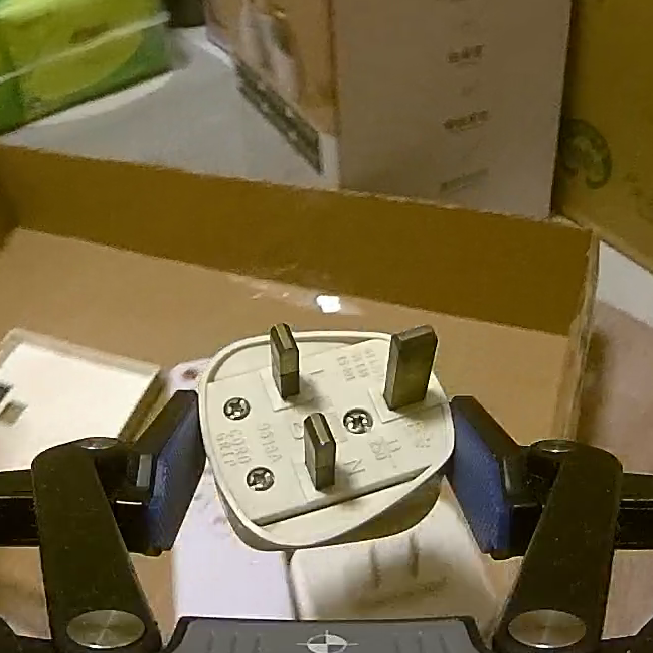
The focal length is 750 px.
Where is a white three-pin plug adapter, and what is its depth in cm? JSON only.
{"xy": [328, 442], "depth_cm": 11.5}
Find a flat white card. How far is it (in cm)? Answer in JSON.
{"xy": [66, 386], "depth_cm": 33.3}
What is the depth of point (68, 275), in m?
0.40
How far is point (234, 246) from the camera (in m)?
0.38
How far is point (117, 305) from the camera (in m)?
0.38
